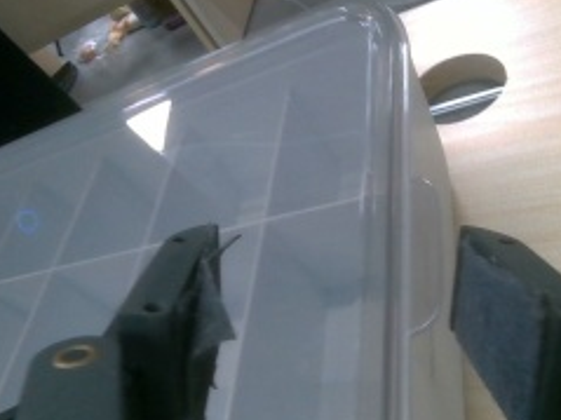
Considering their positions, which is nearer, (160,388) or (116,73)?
(160,388)

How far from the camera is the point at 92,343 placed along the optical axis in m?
0.067

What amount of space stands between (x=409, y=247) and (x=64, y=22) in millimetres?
1734

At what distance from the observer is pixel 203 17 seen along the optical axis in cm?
161.5

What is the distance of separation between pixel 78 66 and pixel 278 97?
2469 mm

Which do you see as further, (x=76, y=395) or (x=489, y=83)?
(x=489, y=83)

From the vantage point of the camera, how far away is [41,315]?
241 mm

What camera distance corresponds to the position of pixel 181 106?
0.860 ft

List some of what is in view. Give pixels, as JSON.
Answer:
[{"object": "box", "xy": [299, 280]}]

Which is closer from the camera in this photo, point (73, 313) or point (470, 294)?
point (470, 294)

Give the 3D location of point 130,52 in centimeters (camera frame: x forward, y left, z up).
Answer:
(218.0, 63.2, 66.2)

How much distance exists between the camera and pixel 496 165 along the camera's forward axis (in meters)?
0.220

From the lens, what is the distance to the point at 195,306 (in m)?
0.078

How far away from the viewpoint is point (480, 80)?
267 mm

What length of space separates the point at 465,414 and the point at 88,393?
151mm

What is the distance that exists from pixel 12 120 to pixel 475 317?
1.315 metres

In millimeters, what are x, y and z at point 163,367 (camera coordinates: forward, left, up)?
(68, 16, -21)

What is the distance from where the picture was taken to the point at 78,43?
2490mm
